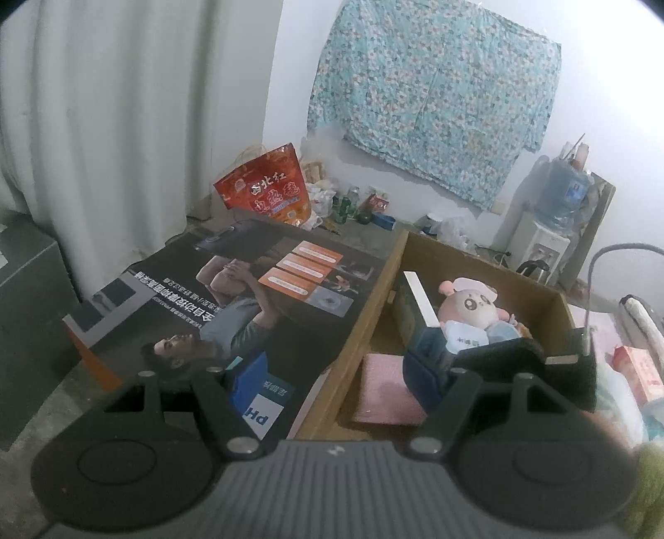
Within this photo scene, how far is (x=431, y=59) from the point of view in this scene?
1275 millimetres

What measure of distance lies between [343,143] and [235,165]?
2.215 feet

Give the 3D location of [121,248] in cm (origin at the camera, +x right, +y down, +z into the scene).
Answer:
(-84.4, -15.2, 99.7)

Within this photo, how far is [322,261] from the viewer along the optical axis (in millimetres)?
632

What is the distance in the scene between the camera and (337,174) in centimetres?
178.0

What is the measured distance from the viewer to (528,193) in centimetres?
153.5

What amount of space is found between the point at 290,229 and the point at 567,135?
1713mm

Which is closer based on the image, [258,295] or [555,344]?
[555,344]

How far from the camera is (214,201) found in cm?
134.8

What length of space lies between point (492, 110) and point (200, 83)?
1.488 metres

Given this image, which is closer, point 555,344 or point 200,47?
point 555,344

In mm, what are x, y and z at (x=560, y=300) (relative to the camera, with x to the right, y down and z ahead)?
(346, 20, 387)

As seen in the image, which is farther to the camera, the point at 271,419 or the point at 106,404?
the point at 271,419

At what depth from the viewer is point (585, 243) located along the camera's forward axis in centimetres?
141.6

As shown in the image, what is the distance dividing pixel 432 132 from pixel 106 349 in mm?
1727

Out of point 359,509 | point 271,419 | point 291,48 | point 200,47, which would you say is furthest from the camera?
point 291,48

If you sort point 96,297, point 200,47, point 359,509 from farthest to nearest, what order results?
1. point 200,47
2. point 96,297
3. point 359,509

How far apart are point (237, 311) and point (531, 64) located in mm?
1875

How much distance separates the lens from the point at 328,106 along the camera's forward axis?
5.106ft

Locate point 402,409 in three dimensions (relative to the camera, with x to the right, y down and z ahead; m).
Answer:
(0.070, 0.129, 0.305)

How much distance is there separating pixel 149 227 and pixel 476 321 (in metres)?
1.220

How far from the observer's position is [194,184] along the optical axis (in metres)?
1.314

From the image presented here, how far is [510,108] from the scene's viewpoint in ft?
4.257
